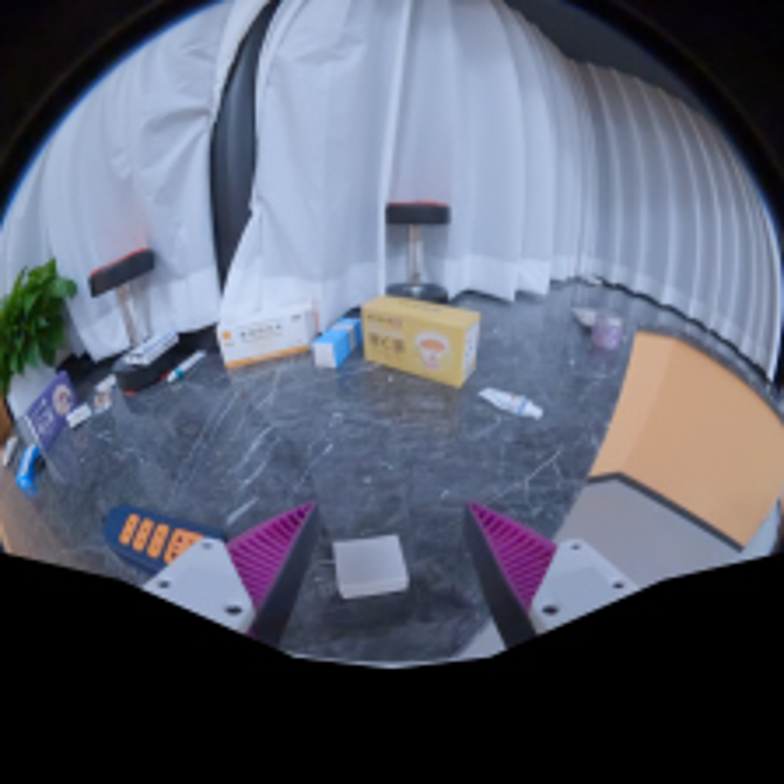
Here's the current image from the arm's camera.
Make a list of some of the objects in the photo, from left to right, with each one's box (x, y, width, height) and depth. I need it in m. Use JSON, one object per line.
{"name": "white box", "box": [217, 304, 101, 64], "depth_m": 0.531}
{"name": "blue white box", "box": [312, 318, 48, 50], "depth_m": 0.511}
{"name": "white box", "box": [332, 536, 78, 62], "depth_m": 0.202}
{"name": "yellow cardboard box", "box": [360, 298, 120, 90], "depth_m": 0.442}
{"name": "black stool", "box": [385, 203, 67, 101], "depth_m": 0.559}

